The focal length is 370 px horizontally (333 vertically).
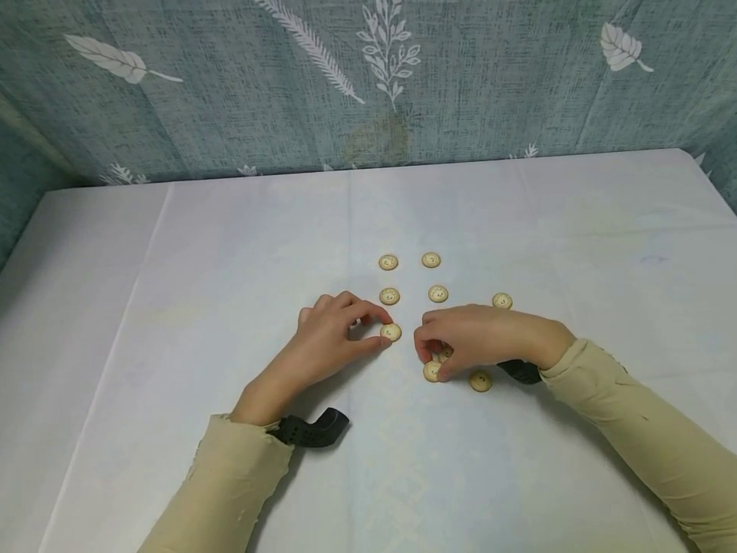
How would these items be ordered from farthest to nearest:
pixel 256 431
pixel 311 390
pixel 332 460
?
pixel 311 390
pixel 332 460
pixel 256 431

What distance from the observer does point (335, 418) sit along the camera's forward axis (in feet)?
1.226

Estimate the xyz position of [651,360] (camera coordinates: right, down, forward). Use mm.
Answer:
(314, 105, 372)

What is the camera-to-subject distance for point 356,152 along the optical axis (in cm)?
57.7

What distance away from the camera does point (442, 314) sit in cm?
37.9

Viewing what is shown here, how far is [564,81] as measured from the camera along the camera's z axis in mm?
472

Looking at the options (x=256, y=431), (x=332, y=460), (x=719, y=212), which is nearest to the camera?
(x=256, y=431)

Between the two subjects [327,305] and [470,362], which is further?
[327,305]

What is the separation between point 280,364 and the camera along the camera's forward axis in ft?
1.220

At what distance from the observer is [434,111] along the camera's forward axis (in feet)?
1.709

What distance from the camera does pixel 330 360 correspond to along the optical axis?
37.5 centimetres

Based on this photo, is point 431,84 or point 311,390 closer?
point 311,390

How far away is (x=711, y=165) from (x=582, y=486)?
57.0cm

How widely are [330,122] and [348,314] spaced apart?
1.043 ft

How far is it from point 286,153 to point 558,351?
0.491 metres

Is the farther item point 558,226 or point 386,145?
point 386,145

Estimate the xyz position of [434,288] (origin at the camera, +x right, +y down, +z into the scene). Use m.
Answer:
(0.081, 0.016, 0.454)

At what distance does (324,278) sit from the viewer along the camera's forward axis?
0.487 m

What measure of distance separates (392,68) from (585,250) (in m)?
0.365

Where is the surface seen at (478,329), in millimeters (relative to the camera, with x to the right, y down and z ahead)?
(100, 53, 328)

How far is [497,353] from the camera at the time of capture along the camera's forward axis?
12.71 inches

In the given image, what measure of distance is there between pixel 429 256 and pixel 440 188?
0.141 metres

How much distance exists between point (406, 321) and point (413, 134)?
12.36 inches
